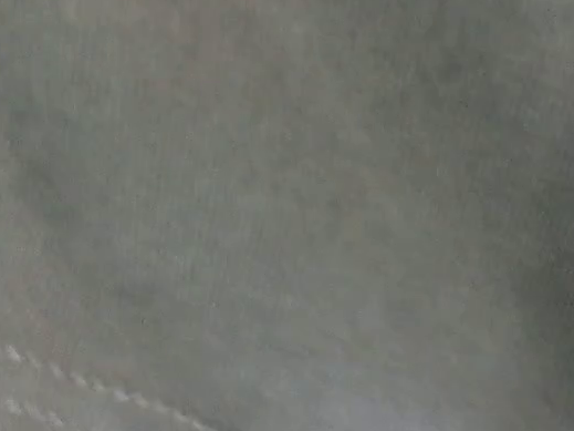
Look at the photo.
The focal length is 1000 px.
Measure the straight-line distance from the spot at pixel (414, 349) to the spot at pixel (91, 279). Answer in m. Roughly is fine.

0.04

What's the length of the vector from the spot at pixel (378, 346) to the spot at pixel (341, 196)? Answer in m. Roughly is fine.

0.02

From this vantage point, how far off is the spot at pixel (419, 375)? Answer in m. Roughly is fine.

0.11

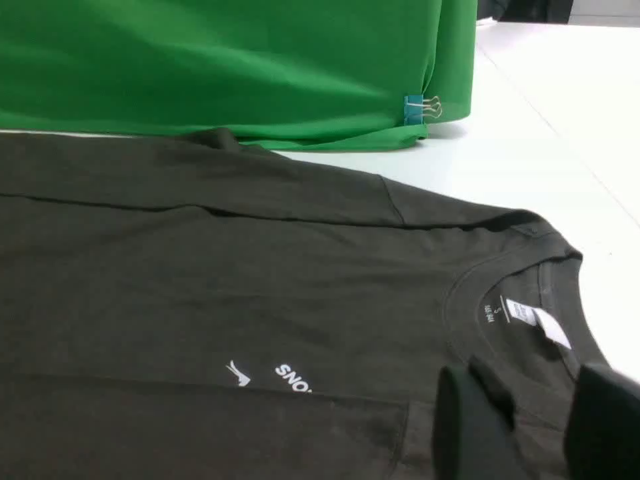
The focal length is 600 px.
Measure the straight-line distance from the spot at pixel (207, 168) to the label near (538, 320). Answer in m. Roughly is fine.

0.34

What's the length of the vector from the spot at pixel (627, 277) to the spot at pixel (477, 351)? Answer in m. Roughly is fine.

0.16

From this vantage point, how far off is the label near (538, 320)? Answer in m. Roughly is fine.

0.41

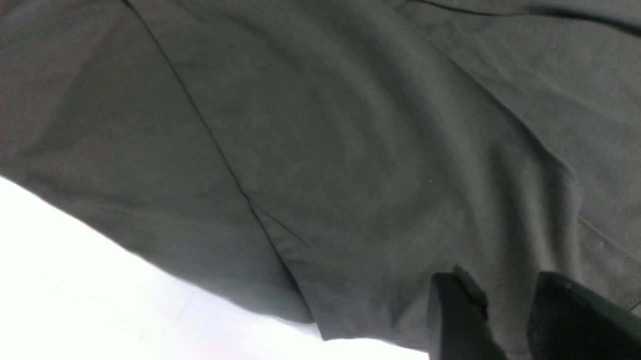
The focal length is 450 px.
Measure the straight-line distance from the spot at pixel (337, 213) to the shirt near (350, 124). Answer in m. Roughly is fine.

0.06

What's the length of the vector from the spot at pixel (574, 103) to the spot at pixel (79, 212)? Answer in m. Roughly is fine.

0.35

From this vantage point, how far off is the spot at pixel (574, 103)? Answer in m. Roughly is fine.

0.32

